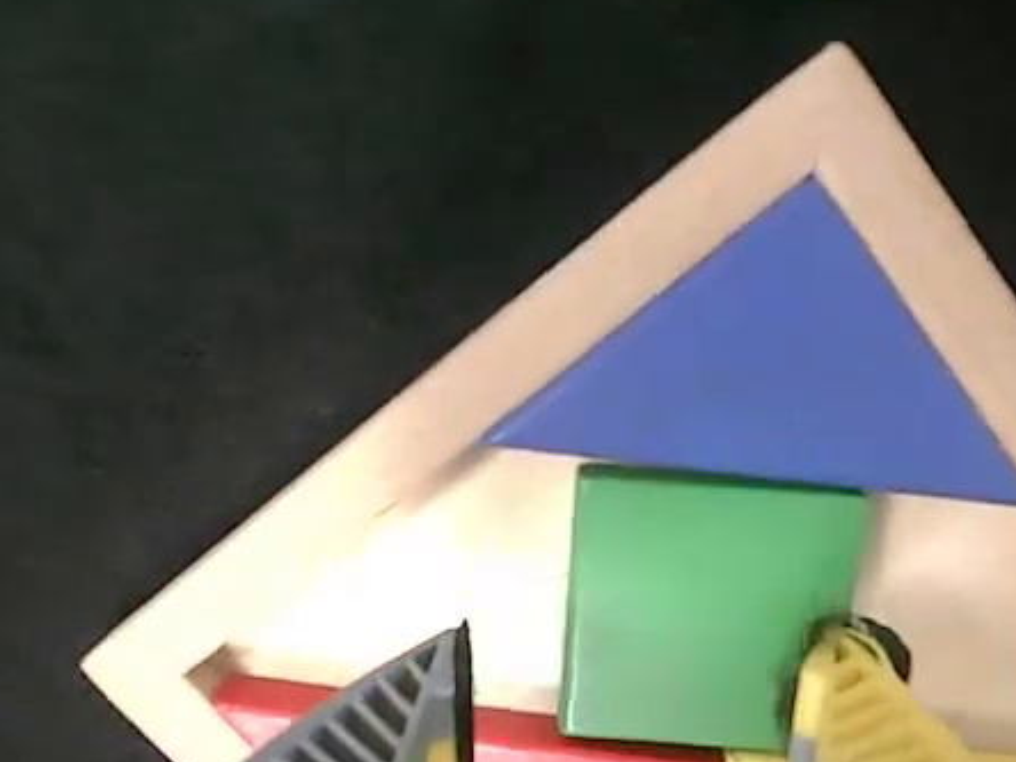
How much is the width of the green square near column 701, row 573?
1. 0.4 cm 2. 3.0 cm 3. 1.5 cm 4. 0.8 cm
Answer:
2
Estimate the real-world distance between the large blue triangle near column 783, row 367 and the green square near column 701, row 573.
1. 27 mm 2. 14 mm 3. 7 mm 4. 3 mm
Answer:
1
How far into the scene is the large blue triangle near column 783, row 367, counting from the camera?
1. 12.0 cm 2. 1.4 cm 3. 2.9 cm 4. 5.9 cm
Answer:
1
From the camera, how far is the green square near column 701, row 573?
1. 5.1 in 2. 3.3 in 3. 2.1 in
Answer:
1
